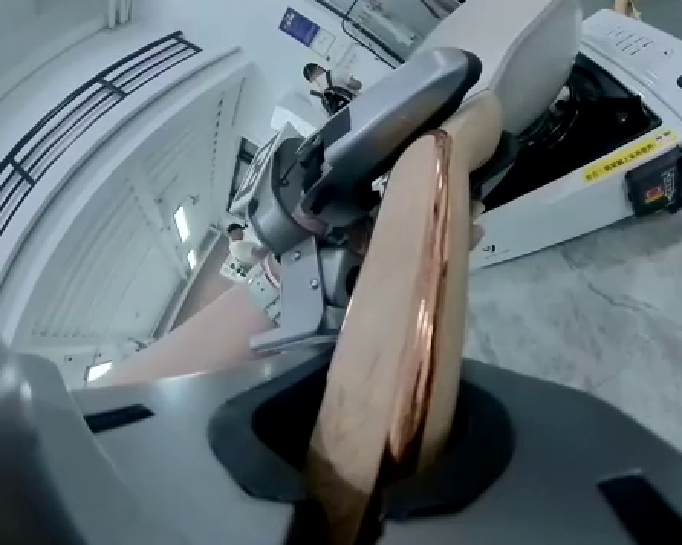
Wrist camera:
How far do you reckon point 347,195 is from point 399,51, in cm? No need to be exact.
around 273 centimeters

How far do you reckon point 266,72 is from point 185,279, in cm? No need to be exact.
around 380 centimeters

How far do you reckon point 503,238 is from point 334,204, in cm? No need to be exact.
around 17 centimeters

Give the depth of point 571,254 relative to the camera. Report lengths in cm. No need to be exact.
around 16 centimeters

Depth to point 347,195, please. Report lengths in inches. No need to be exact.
around 4 inches

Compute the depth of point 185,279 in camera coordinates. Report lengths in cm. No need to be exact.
around 414 centimeters

